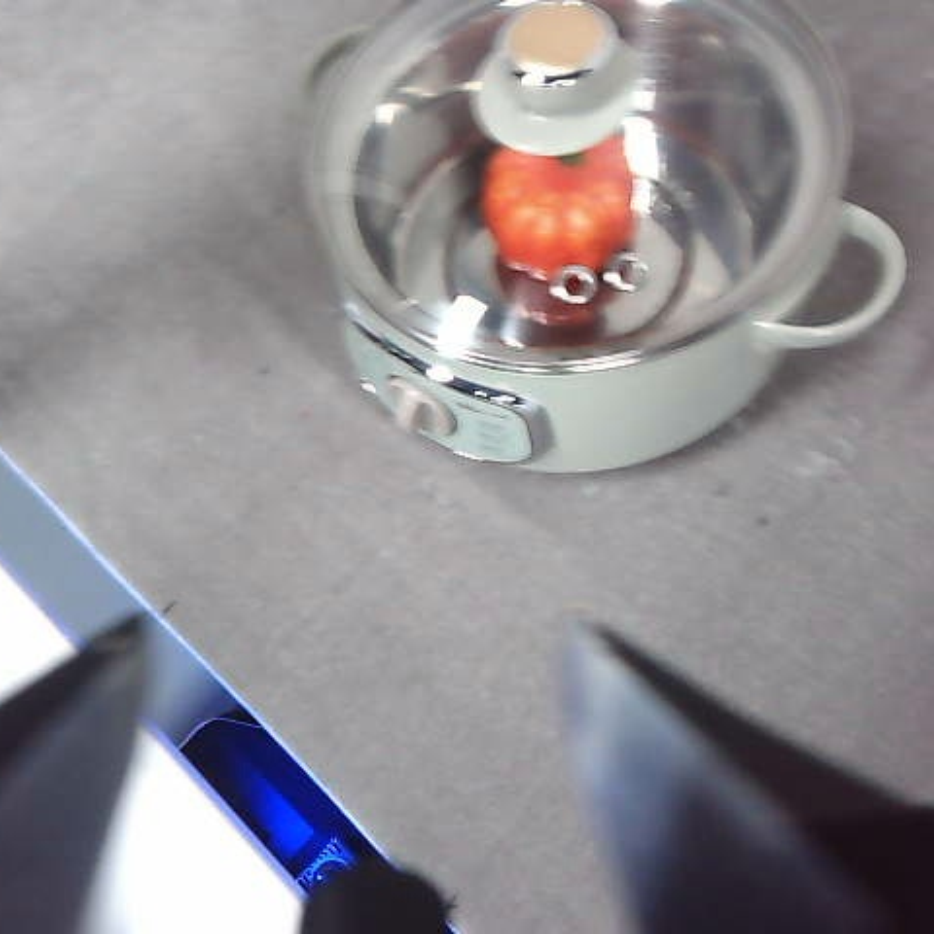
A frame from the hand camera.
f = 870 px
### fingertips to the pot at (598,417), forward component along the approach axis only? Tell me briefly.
26.2 cm in the pointing direction.

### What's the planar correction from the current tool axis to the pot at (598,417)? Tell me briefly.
Move 10.9 cm right and 5.1 cm down.

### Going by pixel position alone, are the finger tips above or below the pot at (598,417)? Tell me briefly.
The finger tips appear below the pot at (598,417) in the image.

